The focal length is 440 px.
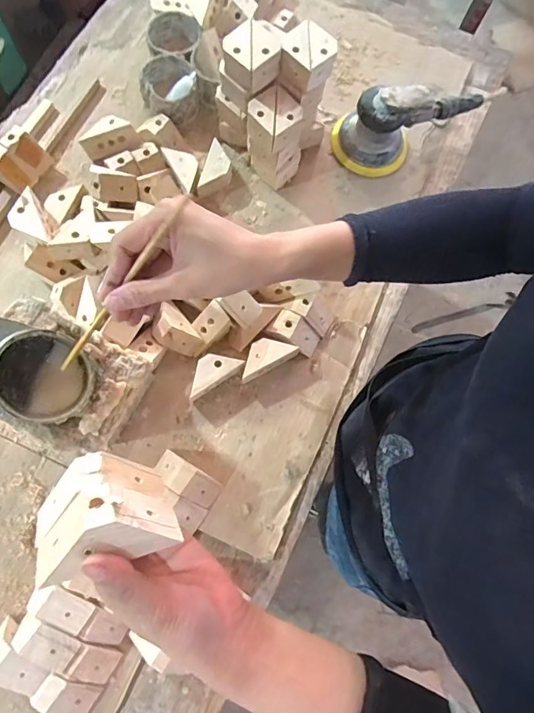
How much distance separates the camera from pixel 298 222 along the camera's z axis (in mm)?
650

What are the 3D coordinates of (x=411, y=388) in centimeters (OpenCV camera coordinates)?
(14.3, 3.2, 43.4)

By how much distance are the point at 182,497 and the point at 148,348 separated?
19.0 centimetres

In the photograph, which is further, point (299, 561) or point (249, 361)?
point (299, 561)

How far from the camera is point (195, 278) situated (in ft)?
1.050

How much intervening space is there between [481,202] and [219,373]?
340 mm

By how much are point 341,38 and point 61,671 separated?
0.971 meters

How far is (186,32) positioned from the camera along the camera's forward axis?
0.698 metres

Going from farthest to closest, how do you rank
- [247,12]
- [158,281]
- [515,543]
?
[247,12] > [158,281] > [515,543]

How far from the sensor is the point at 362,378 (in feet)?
1.984

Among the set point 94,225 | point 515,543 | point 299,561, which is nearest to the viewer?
point 515,543

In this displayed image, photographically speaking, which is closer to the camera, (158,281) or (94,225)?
(158,281)

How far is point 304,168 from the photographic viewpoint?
677 mm

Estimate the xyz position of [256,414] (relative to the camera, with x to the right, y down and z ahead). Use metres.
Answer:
(-0.014, 0.077, 0.578)

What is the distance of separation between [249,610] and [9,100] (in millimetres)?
1880

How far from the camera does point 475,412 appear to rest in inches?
9.56

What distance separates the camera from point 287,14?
2.299ft

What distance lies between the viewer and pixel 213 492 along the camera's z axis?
1.787 feet

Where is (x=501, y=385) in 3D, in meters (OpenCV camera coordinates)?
(0.125, 0.015, 0.233)

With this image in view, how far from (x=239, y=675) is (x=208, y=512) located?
0.258 meters

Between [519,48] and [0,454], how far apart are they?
2.426 m

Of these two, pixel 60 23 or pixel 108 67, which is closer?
pixel 108 67

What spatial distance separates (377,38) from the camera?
29.34 inches
